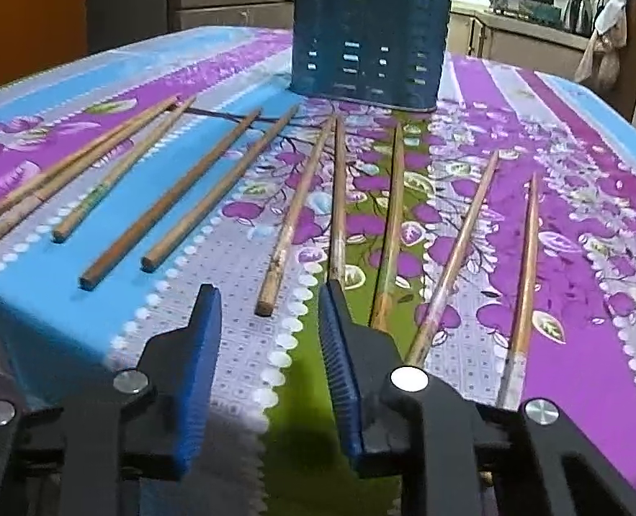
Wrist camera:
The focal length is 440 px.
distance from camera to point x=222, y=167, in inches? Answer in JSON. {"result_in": 10.3}
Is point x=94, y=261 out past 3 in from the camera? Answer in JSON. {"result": true}
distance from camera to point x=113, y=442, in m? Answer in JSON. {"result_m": 0.063}
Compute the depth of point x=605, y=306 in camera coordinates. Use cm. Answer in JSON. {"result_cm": 18.0}
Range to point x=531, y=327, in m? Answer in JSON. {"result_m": 0.169}
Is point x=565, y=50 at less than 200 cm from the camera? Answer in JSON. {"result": true}
